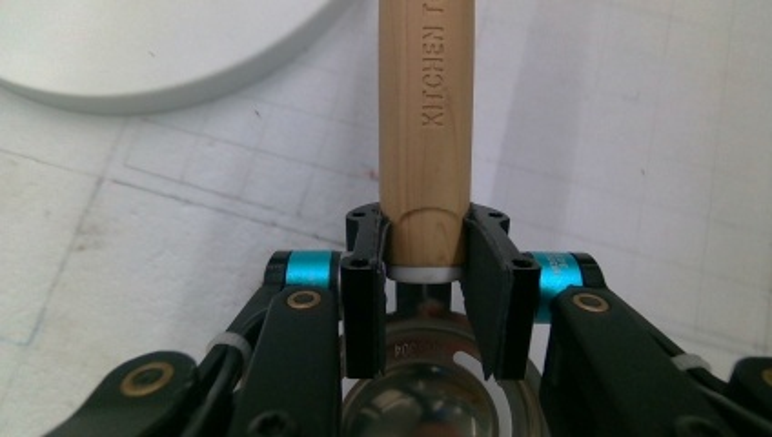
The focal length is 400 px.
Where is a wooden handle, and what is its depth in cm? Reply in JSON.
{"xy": [426, 26], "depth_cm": 8.2}
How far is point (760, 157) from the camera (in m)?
0.143
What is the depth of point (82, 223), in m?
0.144
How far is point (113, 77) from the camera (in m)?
0.142
